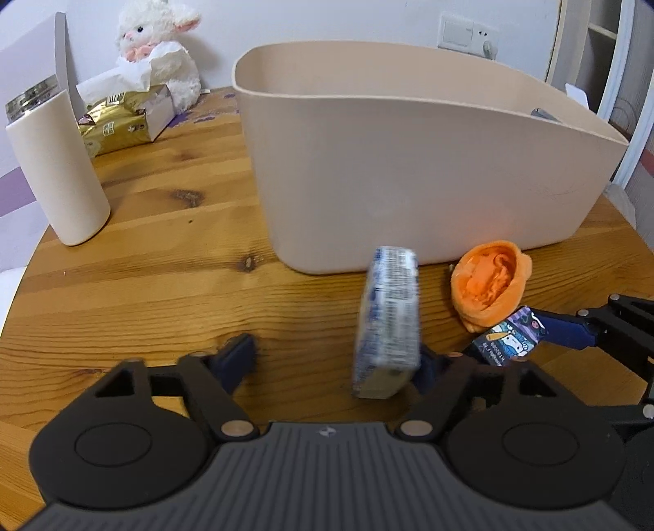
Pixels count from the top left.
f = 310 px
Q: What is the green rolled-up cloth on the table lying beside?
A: The rolled-up cloth is orange, not green; it's beside the large beige bin
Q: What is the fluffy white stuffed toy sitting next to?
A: A gold pack of tissues
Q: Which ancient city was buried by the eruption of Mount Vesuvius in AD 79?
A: The Roman city of Pompeii was buried by that eruption.
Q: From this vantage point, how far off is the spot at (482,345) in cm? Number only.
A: 13.7
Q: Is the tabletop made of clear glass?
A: No, it's wood
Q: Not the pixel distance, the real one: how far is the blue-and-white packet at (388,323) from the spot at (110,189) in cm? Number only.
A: 32.4
